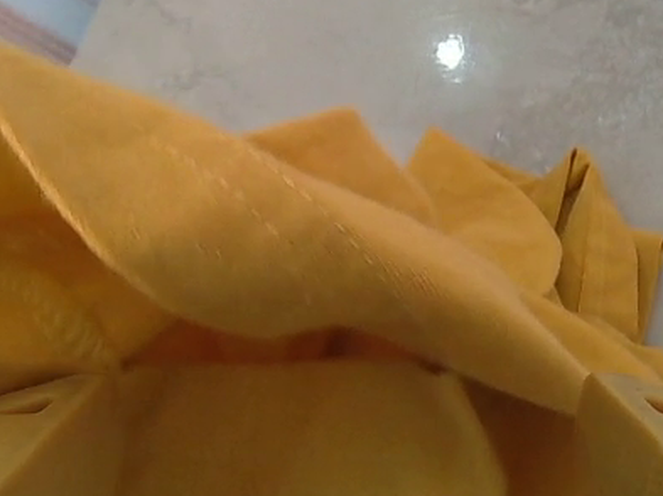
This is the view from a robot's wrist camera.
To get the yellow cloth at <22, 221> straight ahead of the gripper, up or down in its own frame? up
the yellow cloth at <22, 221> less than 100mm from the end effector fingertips yes
